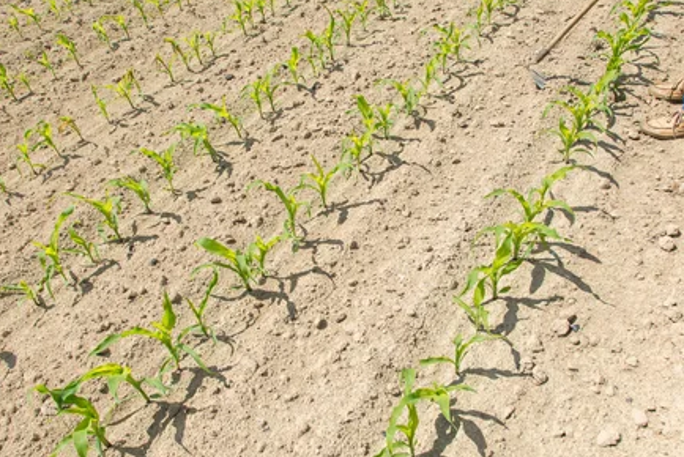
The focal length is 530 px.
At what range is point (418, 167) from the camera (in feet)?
11.9

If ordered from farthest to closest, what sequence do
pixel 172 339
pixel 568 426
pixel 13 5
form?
pixel 13 5
pixel 172 339
pixel 568 426

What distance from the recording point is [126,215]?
3611mm

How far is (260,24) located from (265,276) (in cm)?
385

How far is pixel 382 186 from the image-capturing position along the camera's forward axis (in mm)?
3518

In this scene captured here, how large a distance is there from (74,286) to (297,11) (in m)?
4.17

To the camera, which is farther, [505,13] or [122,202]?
[505,13]

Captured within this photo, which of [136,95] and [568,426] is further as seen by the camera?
[136,95]

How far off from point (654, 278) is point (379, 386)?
60.3 inches

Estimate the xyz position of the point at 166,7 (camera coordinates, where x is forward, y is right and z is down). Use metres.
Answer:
(6.52, -2.14, -2.70)

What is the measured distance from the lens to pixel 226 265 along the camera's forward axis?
285 cm

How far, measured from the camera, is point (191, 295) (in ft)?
9.79

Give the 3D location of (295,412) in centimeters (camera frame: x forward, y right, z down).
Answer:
(236, -21, 83)

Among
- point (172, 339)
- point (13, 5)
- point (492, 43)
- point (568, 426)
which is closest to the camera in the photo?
point (568, 426)

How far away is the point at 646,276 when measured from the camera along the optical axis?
2677mm

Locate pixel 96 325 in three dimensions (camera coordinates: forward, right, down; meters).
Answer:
(2.89, -1.34, 0.53)

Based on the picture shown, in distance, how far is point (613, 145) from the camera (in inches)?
140

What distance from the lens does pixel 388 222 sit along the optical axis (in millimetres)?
3253

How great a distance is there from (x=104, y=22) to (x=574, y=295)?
5.98m

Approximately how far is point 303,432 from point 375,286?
2.97 feet

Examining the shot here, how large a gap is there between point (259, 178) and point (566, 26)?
10.2 ft

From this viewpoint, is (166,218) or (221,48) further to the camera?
(221,48)

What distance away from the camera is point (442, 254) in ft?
9.76
